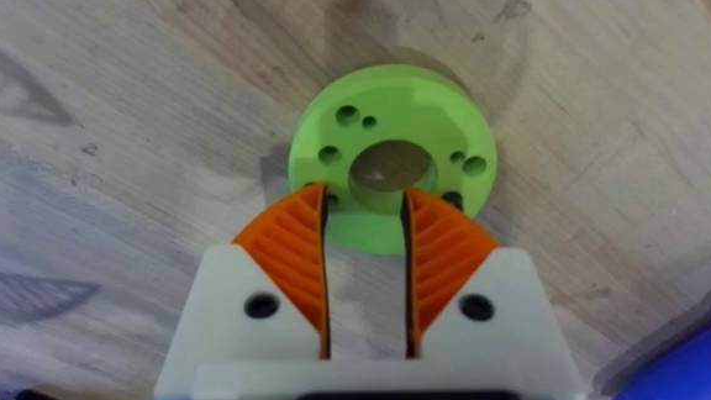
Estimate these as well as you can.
From where this photo was taken, how far away is the spot at pixel [665, 356], in cm?
28.9 centimetres.
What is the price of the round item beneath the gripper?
The photo cannot show its price.
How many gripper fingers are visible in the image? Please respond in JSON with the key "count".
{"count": 2}
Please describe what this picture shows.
A white gripper with two orange fingers is positioned over a green ring-shaped object with several holes, which rests on a wood-patterned surface, while part of a blue object appears at the lower right.
